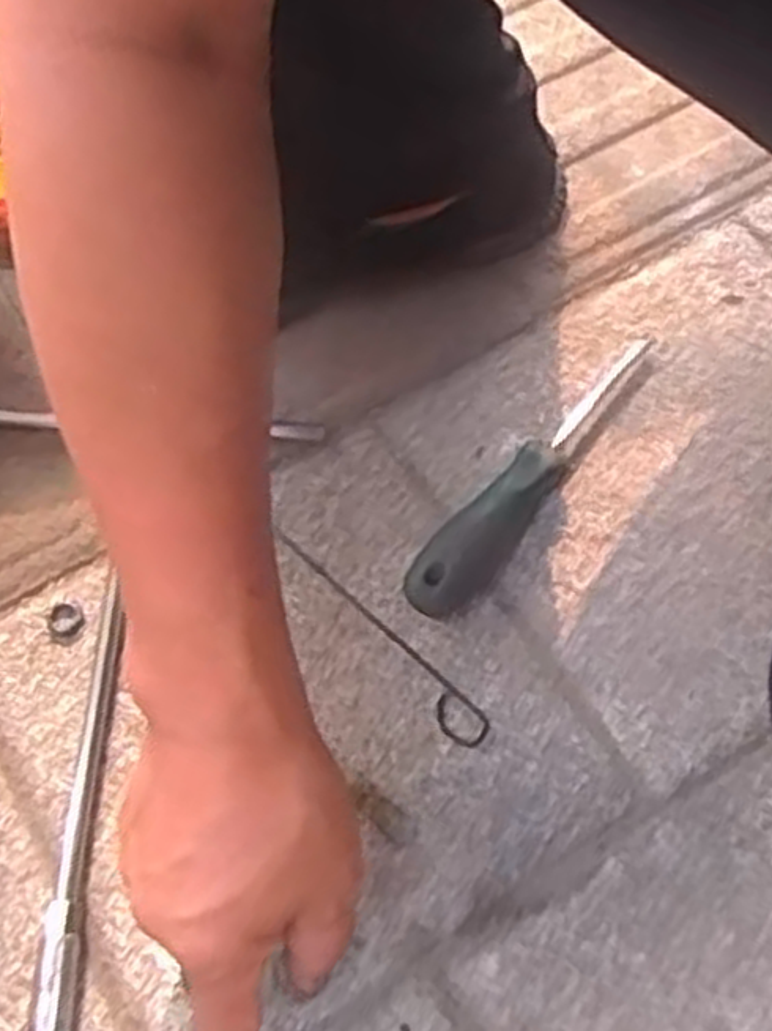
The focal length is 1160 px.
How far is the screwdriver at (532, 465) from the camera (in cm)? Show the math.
Edge pixels: (655, 342), (406, 601)
Physical size across the line of sight ≈ 18.5 cm
Apparent size = √((655 − 406)² + (601 − 342)²) = 359 px
Distance from the camera = focal length × physical size ÷ apparent size = 1160 × 18.5 ÷ 359 = 59.8 cm
